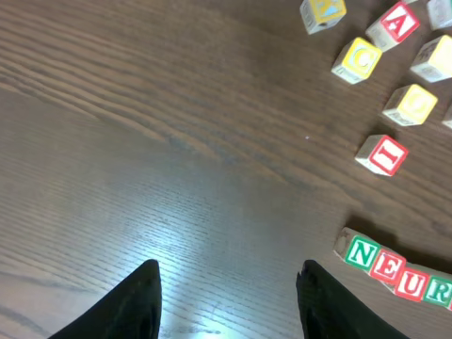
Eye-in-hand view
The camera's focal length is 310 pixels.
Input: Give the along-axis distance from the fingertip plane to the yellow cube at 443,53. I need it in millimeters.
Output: Approximately 238 mm
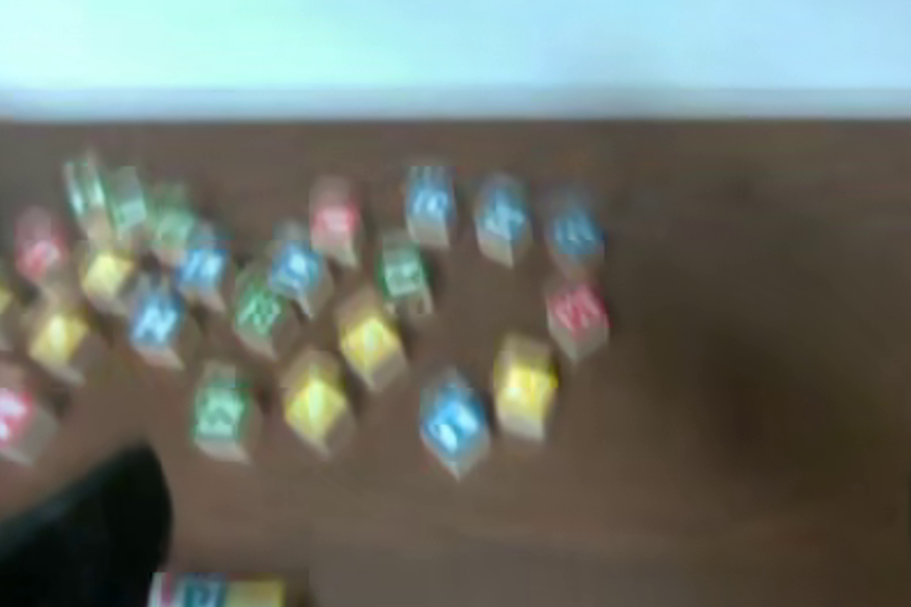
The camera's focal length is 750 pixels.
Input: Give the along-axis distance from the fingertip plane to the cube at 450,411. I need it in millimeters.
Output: Approximately 283 mm
